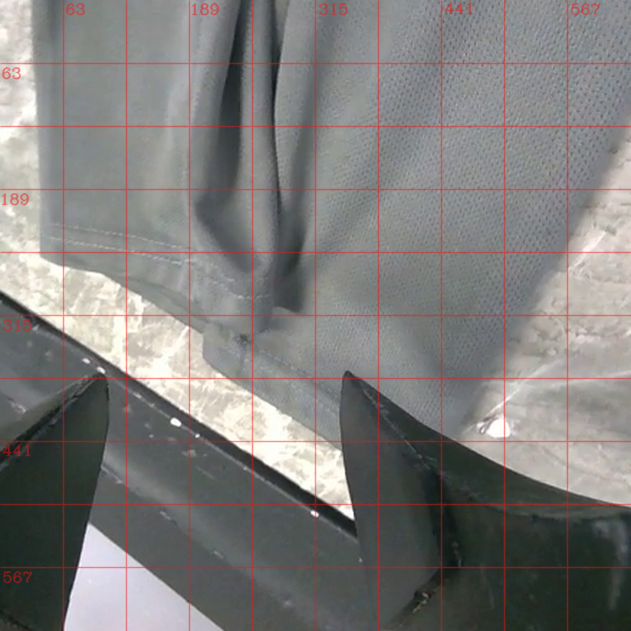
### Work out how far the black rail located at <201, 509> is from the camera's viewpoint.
28.6 cm

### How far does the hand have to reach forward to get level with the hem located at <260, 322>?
5.9 cm

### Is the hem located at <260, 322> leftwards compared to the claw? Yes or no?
no

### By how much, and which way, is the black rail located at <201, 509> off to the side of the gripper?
left by 1.5 cm

